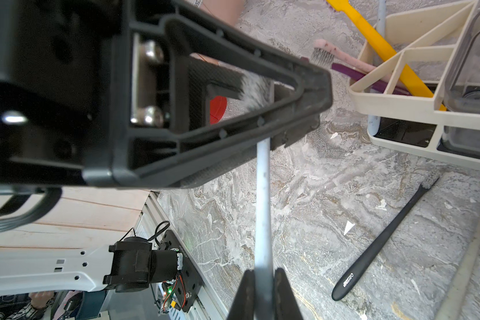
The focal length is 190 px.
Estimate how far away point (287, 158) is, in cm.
36.0
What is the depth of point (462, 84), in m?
0.147
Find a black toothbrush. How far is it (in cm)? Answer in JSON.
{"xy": [350, 278], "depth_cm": 24.0}
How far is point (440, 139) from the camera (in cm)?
21.7
